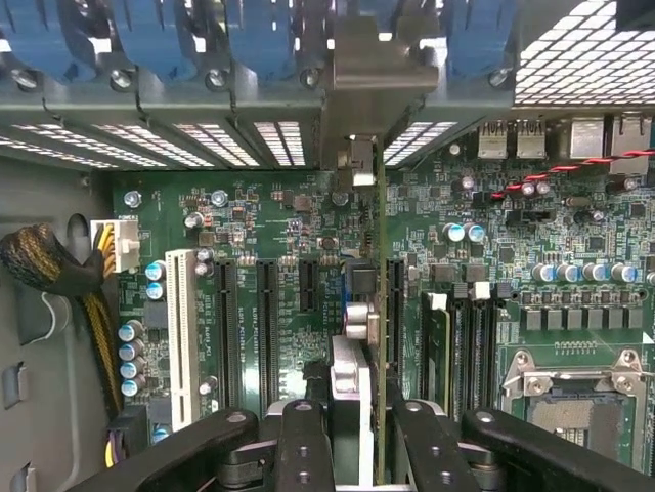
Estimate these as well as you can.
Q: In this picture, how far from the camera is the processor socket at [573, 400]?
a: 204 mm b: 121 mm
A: a
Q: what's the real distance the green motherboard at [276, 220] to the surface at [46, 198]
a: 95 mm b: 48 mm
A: a
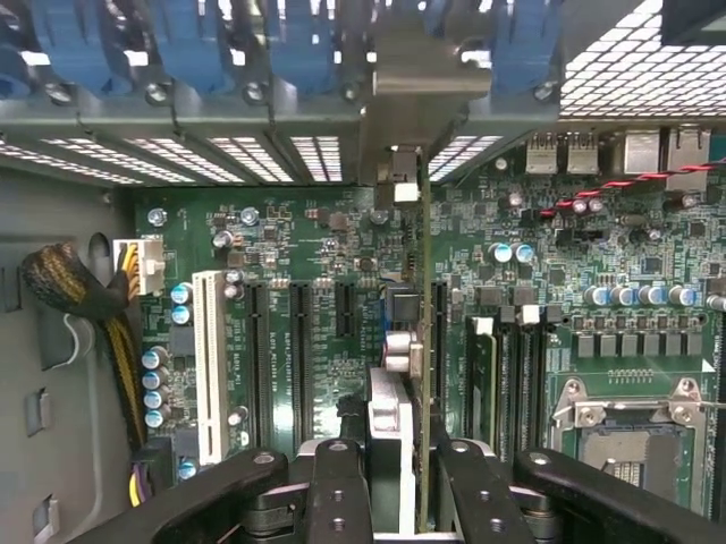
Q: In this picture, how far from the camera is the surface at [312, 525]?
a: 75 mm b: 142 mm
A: a
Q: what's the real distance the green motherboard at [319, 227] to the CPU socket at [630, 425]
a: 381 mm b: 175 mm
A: b
